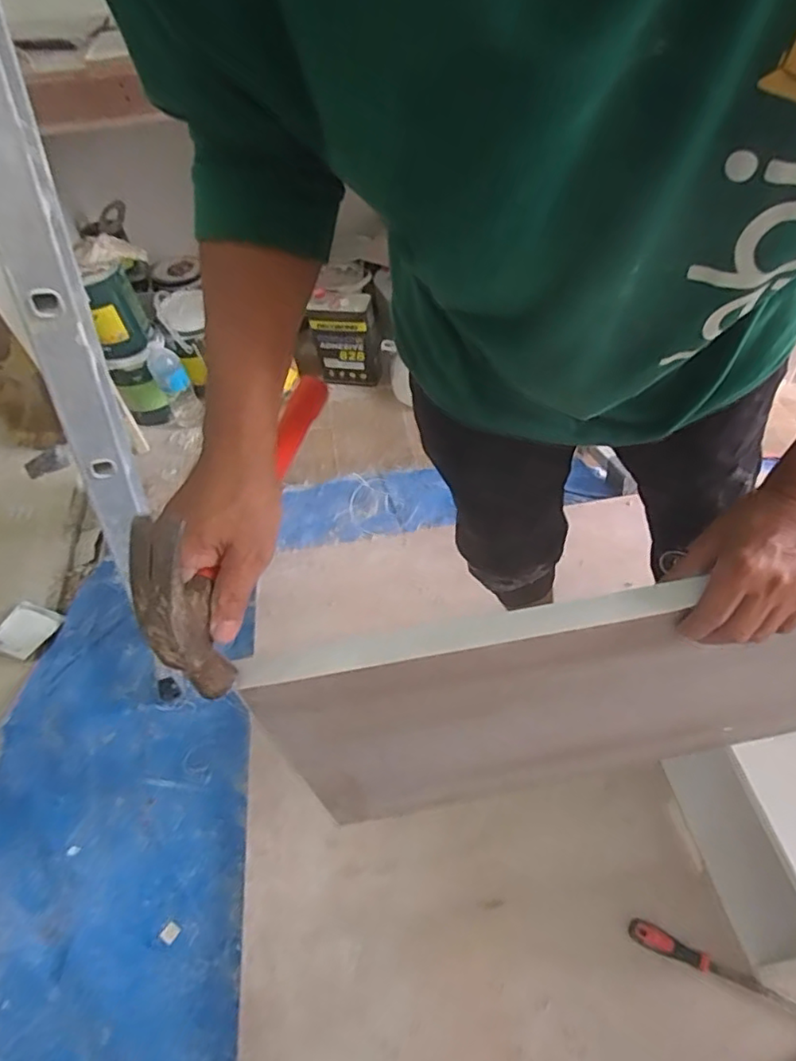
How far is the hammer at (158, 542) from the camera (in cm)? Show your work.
Opposite edges: (306, 375), (202, 697)
True size across the line of sight ≈ 25.2 cm
Apparent size = √((306 - 202)² + (697 - 375)²) = 338 px
Focal length ≈ 590 px
Depth = focal length · true size / apparent size = 590 · 25.2 / 338 = 44.0 cm
